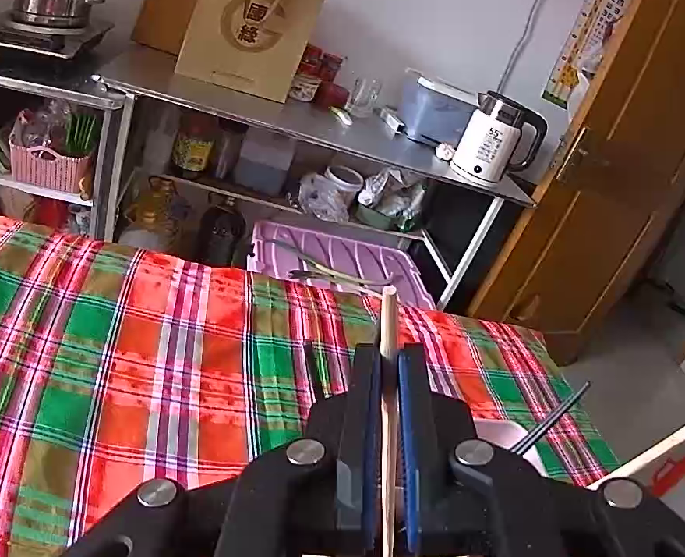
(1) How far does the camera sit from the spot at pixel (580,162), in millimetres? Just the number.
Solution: 1275
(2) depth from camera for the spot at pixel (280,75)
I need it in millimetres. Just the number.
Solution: 1161
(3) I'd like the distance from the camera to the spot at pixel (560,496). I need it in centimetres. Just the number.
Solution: 7.1
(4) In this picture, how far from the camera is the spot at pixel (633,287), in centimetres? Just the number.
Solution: 306.1
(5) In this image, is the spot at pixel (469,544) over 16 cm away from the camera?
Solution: No.
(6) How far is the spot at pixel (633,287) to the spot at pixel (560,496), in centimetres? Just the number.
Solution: 364.6
